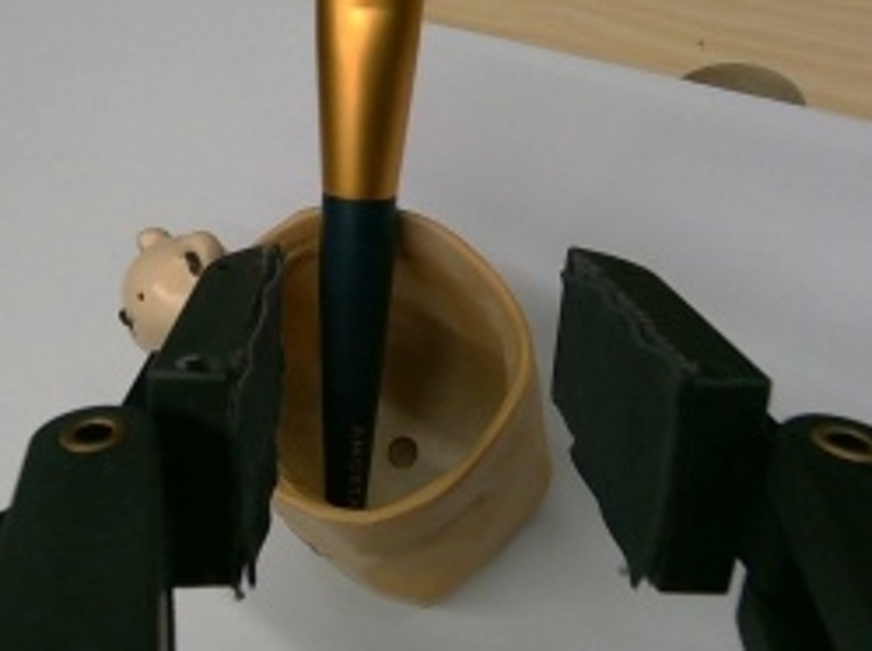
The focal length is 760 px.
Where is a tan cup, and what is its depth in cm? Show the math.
Location: (464, 407)
Edge pixels: (401, 238), (419, 605)
Size in pixels = √((419 − 401)² + (605 − 238)²) = 367 px
Actual size ≈ 9.2 cm
Depth = focal length × actual size ÷ size in pixels = 760 × 9.2 ÷ 367 = 19.1 cm
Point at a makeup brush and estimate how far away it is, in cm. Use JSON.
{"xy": [365, 145], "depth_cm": 15.4}
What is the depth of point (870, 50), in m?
0.294
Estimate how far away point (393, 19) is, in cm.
14.6
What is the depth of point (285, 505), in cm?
14.9
